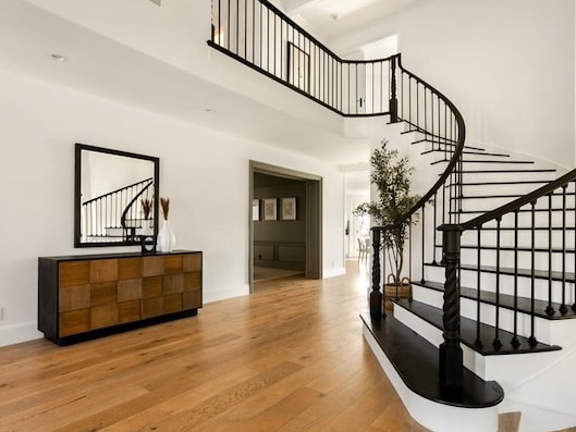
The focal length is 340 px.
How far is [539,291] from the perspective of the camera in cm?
236

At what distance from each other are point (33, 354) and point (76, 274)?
74 centimetres

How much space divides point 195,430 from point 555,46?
6.64 meters

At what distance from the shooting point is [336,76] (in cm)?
672

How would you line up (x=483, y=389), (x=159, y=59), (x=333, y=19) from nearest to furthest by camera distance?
(x=483, y=389) < (x=159, y=59) < (x=333, y=19)

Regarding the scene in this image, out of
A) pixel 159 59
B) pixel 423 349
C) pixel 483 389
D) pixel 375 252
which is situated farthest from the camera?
pixel 375 252

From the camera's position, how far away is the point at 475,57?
5703 mm

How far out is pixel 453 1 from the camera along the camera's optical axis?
597 centimetres

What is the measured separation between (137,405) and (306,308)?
111 inches

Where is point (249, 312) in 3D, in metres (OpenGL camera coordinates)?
(-0.50, -1.27, -4.41)

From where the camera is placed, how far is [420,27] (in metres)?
6.28

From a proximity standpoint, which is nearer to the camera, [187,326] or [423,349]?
[423,349]

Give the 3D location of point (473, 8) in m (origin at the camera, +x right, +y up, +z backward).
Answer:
(3.16, 3.54, -5.78)

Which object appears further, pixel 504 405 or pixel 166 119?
pixel 166 119

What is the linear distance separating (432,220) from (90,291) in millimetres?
4015

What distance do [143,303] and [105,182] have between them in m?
1.46

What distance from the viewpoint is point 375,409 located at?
2046mm

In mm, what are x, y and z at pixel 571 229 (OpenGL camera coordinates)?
(2255, -105, -2653)

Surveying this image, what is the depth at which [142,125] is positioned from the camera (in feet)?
14.0

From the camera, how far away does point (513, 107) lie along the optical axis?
5331 millimetres

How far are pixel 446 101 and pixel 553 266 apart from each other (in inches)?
111

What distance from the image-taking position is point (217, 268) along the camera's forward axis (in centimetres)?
521

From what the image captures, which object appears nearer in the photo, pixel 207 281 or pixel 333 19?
pixel 207 281
